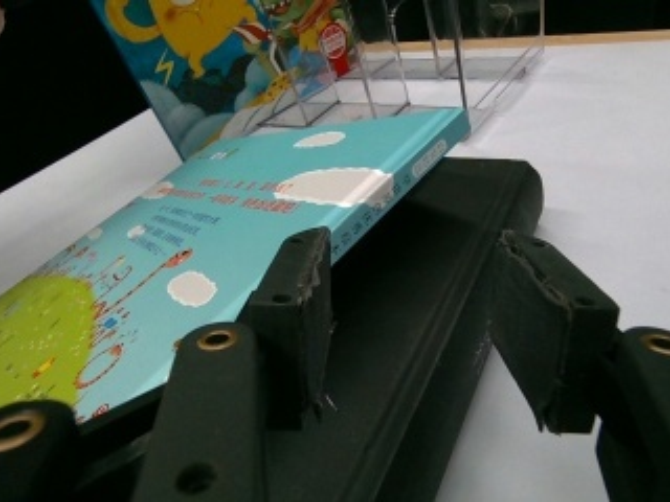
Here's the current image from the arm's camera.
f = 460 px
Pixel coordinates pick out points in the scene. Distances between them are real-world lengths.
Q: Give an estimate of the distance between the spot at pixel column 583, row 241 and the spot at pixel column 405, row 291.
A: Approximately 4.0 in.
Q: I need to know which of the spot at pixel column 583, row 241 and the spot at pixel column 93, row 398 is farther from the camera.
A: The spot at pixel column 583, row 241.
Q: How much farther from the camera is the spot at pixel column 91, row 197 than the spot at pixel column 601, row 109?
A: Approximately 5.9 in.
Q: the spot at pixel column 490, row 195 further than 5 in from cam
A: Yes.
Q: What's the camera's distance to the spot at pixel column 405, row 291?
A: Approximately 6.8 in.
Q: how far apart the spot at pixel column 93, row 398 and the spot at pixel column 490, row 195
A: Approximately 6.5 in.
